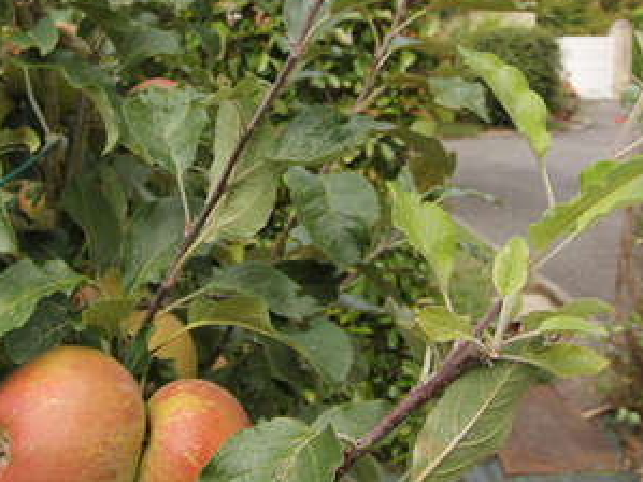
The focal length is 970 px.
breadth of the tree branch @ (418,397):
9mm
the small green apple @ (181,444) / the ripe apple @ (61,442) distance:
49mm
